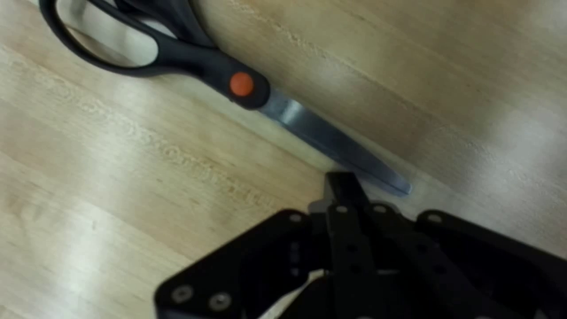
To be centred horizontally in the shot, must the scissors move to the right or to the left?
(1) left
(2) right
(2)
where is the scissors at <189, 56> relative to the orange pivot cap at <241, 80> in camera left/right, up/down, forward/back terms?
(1) 25 mm to the left, 12 mm up, 2 mm forward
(2) 25 mm to the right, 12 mm up, 2 mm forward
(1)
Is the orange pivot cap at <241, 80> wider than 30 mm across?
(1) No
(2) Yes
(1)
